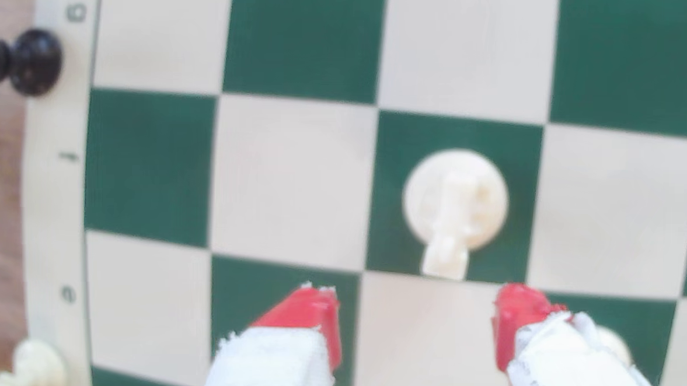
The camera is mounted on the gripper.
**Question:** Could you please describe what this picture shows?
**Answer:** A slightly blurry view from above shows a gripper with red-tipped fingers over a green-and-white chessboard, with a white chess piece on a green square and other pieces partly visible near the edges.

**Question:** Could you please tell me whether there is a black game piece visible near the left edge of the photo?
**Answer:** Yes, there is.

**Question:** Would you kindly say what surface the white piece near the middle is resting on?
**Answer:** It is resting on a checkered board with green and off-white squares.

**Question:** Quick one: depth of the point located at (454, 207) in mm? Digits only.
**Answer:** 139

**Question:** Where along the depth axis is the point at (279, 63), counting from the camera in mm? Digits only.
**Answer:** 163

